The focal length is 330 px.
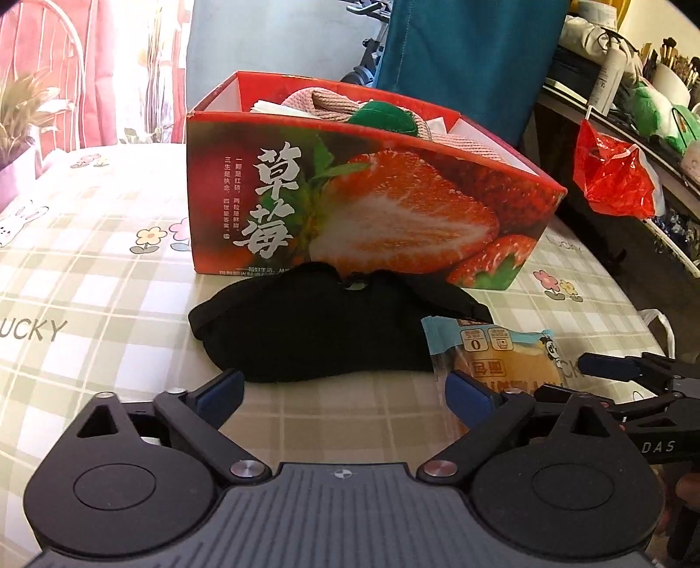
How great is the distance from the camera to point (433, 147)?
0.634ft

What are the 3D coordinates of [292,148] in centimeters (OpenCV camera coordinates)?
(-3.1, -8.9, 18.1)

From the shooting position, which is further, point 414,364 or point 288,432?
point 414,364

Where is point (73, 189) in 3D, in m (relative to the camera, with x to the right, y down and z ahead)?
(-0.338, -0.133, 0.287)

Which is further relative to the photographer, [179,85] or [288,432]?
[179,85]

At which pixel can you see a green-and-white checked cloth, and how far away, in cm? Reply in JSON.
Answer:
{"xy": [88, 271], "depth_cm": 21.2}

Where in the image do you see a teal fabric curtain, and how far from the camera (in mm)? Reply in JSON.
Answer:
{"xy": [473, 61], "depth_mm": 384}

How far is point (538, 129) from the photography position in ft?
2.015

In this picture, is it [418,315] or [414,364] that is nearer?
[414,364]

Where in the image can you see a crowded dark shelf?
[621,114]

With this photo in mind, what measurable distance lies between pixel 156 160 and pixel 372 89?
30.4 cm

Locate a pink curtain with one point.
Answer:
(101,70)

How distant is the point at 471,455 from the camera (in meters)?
0.062

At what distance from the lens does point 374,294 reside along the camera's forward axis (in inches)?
9.72

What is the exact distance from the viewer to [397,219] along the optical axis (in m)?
0.230

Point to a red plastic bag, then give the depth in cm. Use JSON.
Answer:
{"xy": [613, 175], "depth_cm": 32.9}

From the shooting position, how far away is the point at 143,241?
0.253 metres

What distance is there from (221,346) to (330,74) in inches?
79.35

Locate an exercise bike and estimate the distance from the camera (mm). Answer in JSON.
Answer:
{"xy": [372, 44], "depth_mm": 1298}

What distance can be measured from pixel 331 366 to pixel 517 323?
0.195 metres

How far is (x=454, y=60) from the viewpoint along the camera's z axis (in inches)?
15.35

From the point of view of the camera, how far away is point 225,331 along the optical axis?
0.198 m

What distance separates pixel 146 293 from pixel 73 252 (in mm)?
106
